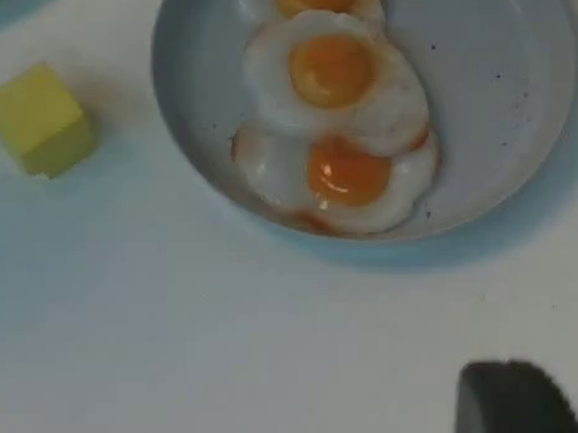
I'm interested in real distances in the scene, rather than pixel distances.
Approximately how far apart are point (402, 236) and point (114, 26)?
17.7 centimetres

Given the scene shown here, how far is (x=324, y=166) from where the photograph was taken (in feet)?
1.632

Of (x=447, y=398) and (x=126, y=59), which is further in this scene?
(x=126, y=59)

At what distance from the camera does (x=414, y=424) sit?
46.6 cm

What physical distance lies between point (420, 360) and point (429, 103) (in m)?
0.119

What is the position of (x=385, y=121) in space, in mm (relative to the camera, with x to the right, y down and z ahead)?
(41, -41, 499)

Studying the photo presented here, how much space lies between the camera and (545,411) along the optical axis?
0.103m

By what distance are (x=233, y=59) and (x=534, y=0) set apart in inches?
5.50

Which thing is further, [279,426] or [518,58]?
[518,58]

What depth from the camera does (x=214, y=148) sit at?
1.671ft

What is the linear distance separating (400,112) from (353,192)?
0.042 metres

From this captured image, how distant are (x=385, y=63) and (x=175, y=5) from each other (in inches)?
3.95

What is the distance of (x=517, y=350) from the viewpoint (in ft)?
1.569

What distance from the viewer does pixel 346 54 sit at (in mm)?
508

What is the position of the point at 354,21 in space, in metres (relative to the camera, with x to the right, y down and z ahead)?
(0.030, -0.089, 0.525)

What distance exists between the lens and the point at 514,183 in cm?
49.4

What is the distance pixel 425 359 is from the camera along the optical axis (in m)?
0.477

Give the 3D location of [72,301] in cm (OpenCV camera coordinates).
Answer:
(-9.3, 3.7, 48.6)

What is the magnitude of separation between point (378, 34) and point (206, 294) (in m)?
0.144

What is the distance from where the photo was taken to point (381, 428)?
0.465 meters
